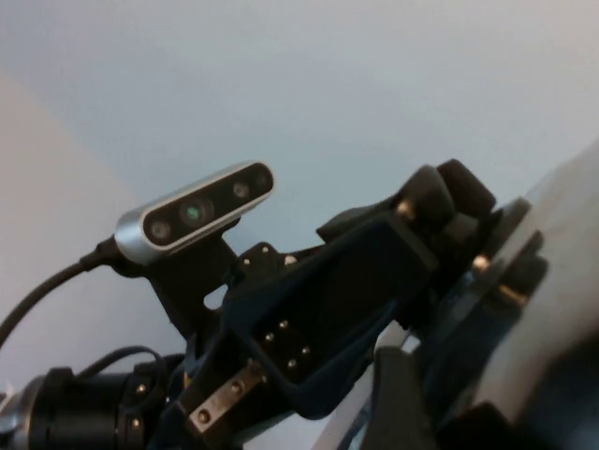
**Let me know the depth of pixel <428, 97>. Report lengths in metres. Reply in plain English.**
Pixel <428, 97> sits 0.708m from the camera.

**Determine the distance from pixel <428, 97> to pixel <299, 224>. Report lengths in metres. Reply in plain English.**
In the real scene, pixel <428, 97> and pixel <299, 224> are separated by 0.314m, point to point.

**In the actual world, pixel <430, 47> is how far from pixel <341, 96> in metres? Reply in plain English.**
In the real scene, pixel <430, 47> and pixel <341, 96> are separated by 0.177m, point to point.

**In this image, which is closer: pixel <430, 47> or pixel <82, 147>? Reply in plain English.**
The nearer to the camera, of pixel <430, 47> and pixel <82, 147>, is pixel <430, 47>.

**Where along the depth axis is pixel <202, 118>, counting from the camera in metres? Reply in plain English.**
From the viewpoint of this photo, pixel <202, 118> is 0.868m away.

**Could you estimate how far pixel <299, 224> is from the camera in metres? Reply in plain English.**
From the look of it, pixel <299, 224> is 0.930m from the camera.

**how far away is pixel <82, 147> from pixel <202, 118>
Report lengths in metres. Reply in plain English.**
From pixel <202, 118> to pixel <82, 147> it is 0.189m.

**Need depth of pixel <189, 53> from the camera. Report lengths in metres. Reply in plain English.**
The z-distance from the camera to pixel <189, 53> is 0.834m.

